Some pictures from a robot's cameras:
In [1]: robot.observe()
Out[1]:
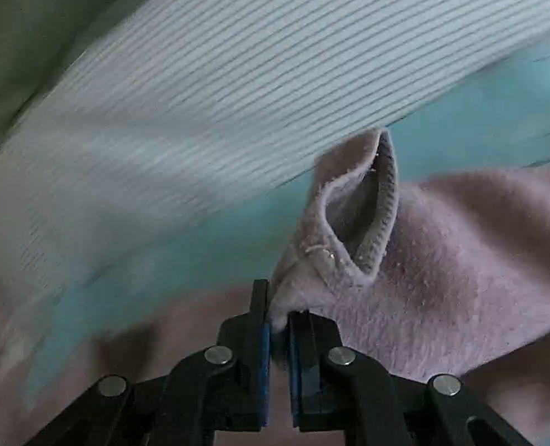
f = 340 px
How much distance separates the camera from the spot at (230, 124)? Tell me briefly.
Depth: 0.346m.
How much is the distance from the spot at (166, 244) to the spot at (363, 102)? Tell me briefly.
My estimate is 0.325m.
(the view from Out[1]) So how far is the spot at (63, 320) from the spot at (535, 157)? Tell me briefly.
Somewhere around 0.799m.
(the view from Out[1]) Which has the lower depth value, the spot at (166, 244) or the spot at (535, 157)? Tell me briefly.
The spot at (535, 157) is closest.
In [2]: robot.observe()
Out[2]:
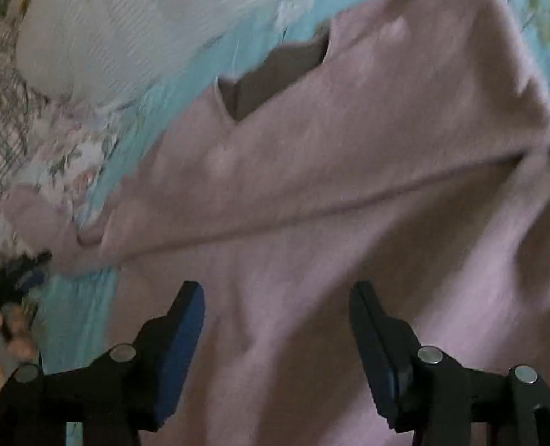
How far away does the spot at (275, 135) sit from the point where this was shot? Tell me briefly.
It's roughly 0.297m from the lens.
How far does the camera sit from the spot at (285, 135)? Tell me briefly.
It's about 0.288m away.
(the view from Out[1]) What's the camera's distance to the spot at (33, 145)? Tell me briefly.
Depth: 0.366m.
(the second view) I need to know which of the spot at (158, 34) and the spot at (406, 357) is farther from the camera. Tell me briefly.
Probably the spot at (158, 34).
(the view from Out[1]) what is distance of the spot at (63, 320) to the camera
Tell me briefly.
0.602m or so.
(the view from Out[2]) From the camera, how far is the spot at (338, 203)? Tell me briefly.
Looks like 0.216m.
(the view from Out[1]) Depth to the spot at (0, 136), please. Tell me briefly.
The camera is 0.360m from the spot at (0, 136).
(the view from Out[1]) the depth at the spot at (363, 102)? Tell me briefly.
That's 0.318m.
